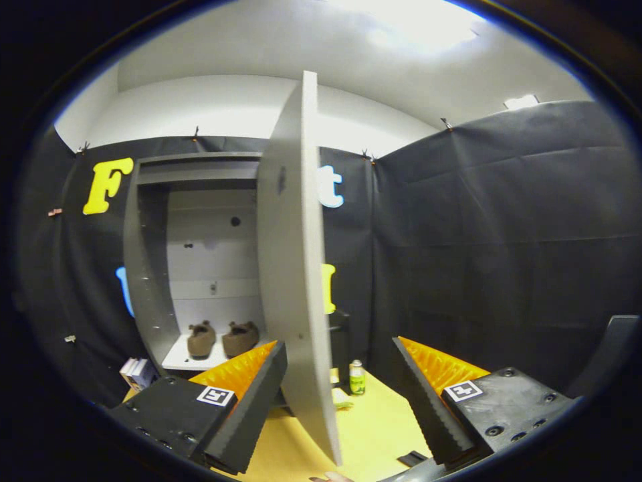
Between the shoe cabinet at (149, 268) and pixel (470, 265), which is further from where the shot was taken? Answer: Pixel (470, 265) is the more distant one.
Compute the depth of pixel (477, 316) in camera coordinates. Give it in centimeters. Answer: Close to 59.7 cm.
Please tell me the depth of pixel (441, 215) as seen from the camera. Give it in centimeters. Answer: I'd estimate 78.8 cm.
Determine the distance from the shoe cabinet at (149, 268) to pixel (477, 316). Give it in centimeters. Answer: It comes to 106.4 cm.
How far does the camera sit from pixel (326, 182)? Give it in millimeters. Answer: Somewhere near 1092 mm.
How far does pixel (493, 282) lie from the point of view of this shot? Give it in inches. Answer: 22.1 in, roughly.
